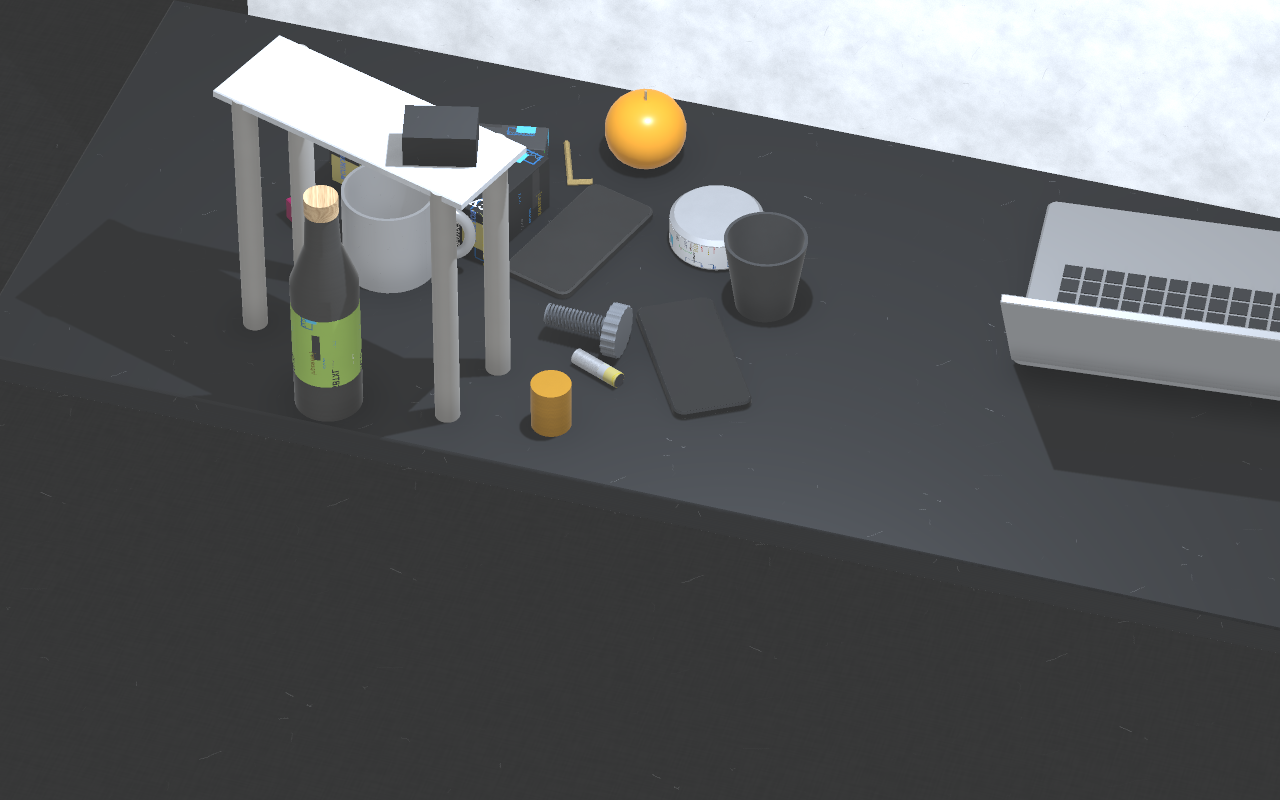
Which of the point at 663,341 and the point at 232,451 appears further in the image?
the point at 232,451

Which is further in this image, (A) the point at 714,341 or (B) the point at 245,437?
(B) the point at 245,437

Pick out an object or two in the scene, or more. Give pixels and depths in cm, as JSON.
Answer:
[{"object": "mug", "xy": [390, 231], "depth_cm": 514.4}, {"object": "cylinder", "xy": [551, 403], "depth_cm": 502.6}]

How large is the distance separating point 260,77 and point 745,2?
0.724 m

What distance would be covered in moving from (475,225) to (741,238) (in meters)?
0.239

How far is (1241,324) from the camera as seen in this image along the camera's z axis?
5147 millimetres

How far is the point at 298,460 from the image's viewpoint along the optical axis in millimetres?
5933

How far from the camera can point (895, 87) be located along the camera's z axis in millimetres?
5595

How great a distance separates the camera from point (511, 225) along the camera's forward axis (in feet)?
17.171

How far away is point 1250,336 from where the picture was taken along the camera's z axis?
4.900 meters

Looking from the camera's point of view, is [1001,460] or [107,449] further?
[107,449]

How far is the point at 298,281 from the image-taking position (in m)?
4.976

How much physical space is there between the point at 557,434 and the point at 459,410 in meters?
0.089

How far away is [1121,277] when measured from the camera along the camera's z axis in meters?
5.193

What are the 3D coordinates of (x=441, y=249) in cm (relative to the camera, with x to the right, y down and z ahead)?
(-16.8, -12.8, 493.2)

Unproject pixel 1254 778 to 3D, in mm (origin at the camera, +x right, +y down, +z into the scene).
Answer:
(592, 365, 5605)

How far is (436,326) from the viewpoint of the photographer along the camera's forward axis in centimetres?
499.4

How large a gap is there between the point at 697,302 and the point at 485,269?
23.1cm
